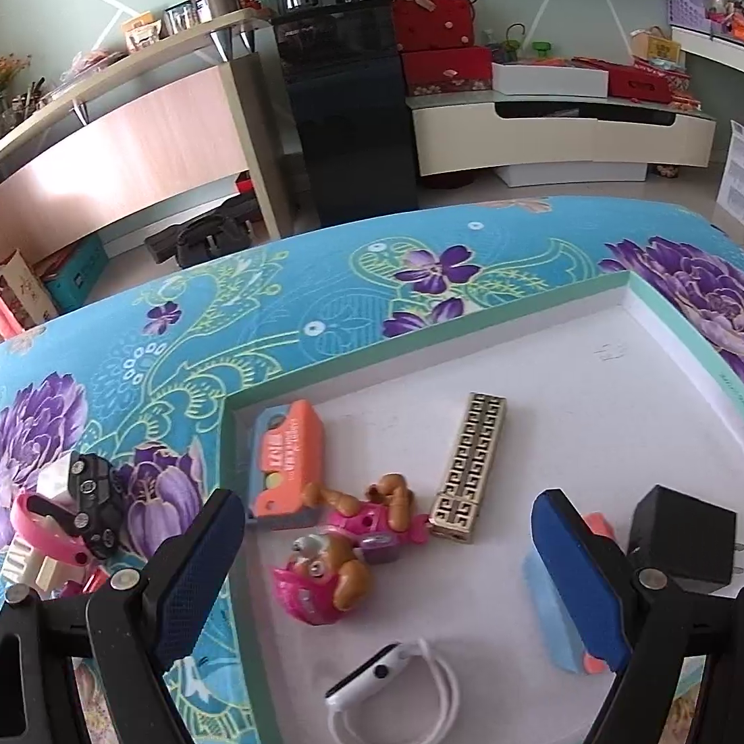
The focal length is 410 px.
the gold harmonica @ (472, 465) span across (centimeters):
2.0
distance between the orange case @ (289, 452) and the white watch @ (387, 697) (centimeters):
13.2
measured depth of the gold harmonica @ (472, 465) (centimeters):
19.6
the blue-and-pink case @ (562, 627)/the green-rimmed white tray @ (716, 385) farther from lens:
green-rimmed white tray
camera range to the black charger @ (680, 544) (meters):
0.136
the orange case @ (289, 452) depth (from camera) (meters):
0.211
